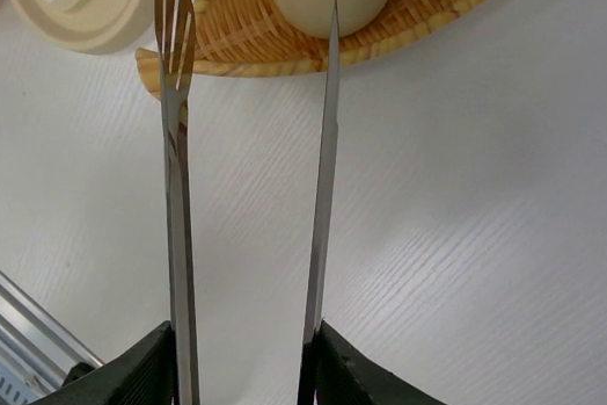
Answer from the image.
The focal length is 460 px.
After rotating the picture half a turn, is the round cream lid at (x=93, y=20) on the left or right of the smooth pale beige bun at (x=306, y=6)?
right

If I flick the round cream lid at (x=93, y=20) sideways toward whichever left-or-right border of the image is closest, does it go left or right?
left

